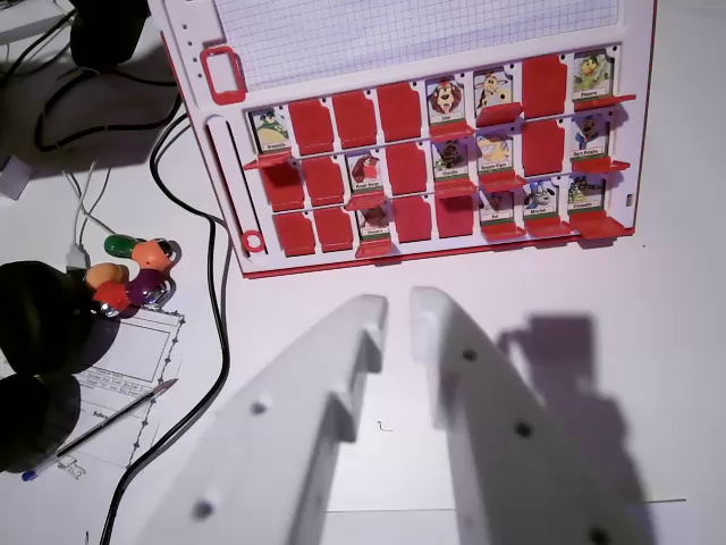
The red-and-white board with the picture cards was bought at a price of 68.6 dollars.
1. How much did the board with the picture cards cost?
The board cost 68.6 dollars.
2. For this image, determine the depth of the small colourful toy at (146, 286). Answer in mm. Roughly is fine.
334 millimetres
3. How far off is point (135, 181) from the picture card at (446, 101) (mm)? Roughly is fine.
318 millimetres
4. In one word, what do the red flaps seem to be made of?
Plastic
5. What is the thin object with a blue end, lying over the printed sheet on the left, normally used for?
Writing or drawing
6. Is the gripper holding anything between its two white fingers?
No, there is nothing between the gripper's fingers.
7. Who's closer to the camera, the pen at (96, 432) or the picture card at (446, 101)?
the picture card
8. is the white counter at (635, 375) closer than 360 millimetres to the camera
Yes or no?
yes
